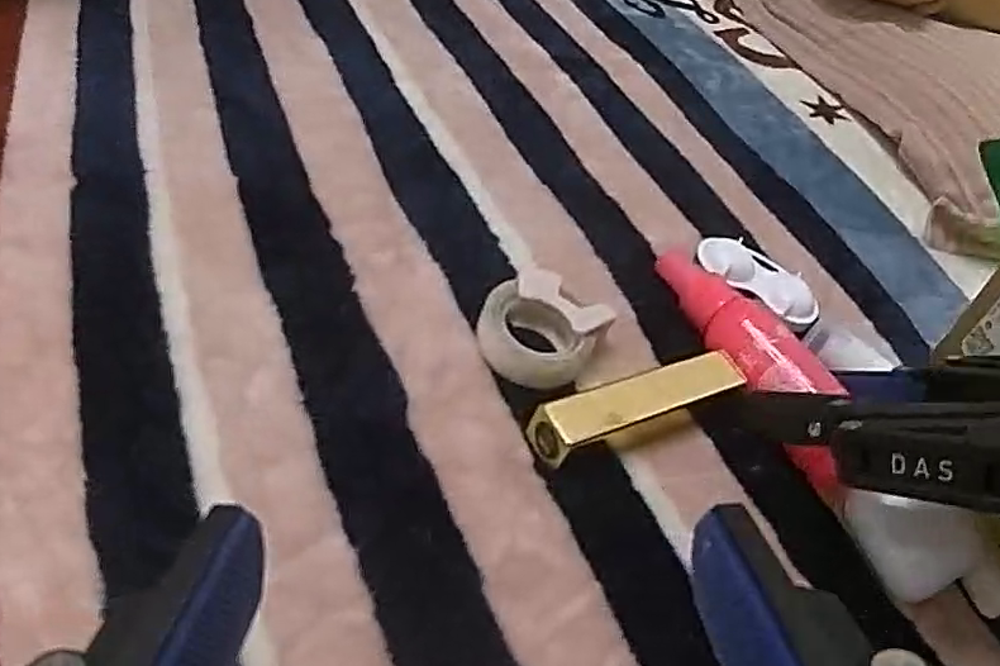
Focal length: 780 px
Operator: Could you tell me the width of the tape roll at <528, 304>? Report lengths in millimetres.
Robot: Around 42mm across.
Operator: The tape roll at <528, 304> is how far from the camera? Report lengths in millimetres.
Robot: Depth: 277mm.
